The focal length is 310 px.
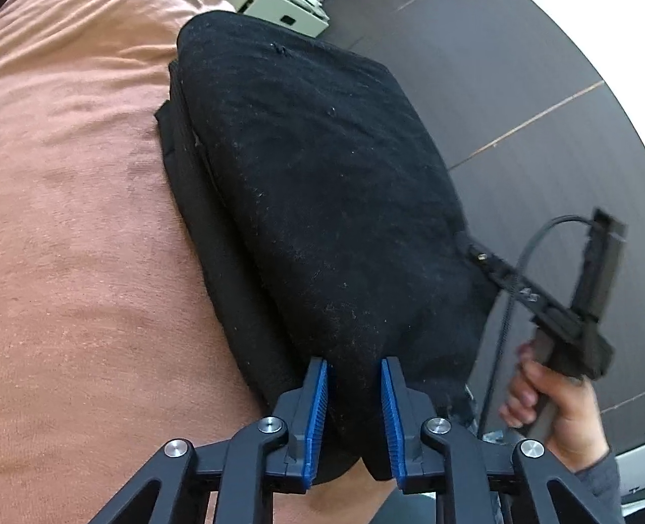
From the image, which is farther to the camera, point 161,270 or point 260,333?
point 161,270

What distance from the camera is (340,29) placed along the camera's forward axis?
3.528ft

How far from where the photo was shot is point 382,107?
0.752ft

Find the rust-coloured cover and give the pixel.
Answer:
(57, 238)

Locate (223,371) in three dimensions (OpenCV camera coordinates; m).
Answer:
(-0.056, 0.059, 0.158)

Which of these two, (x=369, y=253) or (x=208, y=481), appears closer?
(x=208, y=481)

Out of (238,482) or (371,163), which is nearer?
(238,482)

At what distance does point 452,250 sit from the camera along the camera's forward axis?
0.203 metres

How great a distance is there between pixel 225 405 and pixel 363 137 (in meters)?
0.180

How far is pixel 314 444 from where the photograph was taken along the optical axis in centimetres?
7.6

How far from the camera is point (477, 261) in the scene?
219mm

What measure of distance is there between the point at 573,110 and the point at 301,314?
1.056 m

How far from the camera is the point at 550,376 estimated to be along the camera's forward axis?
197 millimetres

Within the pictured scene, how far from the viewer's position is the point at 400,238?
0.559 ft

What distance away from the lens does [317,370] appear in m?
0.113

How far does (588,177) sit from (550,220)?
0.656ft

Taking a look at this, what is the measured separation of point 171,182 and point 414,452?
190mm

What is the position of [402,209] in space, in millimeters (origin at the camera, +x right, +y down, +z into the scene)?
(48, -32, 183)
